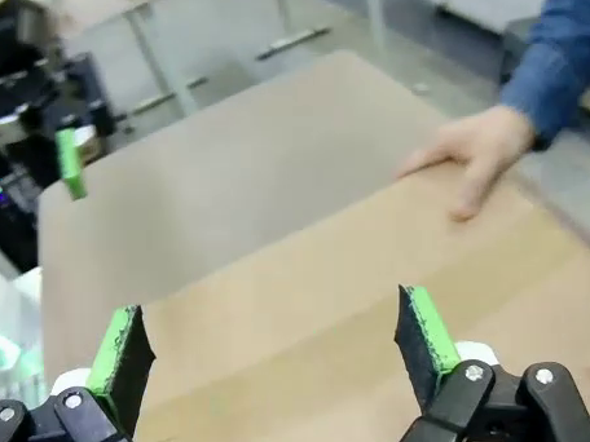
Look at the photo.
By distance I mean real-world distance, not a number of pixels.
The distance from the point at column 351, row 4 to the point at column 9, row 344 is 2955 millimeters.
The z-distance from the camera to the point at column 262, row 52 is 2686 millimeters.
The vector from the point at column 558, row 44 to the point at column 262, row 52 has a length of 2515 millimeters.
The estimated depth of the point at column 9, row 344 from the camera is 621 millimeters.
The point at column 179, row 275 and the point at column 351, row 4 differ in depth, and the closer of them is the point at column 179, row 275.
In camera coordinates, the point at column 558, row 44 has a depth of 357 millimeters.
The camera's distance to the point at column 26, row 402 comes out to 594 millimeters.
